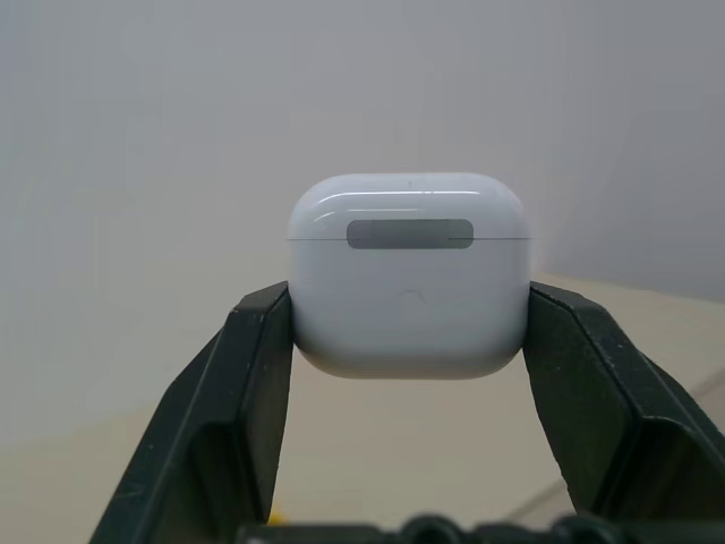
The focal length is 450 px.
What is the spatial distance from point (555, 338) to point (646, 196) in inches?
35.13

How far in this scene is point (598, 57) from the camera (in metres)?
0.797

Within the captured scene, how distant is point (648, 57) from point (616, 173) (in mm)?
204

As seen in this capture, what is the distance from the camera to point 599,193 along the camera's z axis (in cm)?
83.6

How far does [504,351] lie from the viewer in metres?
0.089

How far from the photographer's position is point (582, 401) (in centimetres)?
6.9

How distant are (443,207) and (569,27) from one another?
3.015 feet

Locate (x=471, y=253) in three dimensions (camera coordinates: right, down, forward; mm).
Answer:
(21, -4, 85)

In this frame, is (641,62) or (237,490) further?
(641,62)

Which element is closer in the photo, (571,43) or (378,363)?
(378,363)

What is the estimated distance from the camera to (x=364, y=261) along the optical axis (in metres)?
0.087

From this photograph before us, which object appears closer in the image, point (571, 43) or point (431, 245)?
point (431, 245)

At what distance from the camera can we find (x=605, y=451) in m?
0.064

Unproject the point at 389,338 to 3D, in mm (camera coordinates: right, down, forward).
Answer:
(5, 13, 89)

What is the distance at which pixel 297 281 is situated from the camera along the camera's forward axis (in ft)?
0.292

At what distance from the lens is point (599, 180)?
2.730 ft

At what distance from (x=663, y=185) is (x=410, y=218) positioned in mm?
907

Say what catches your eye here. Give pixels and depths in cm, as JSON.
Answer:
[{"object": "white case", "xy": [408, 275], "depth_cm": 8.7}]
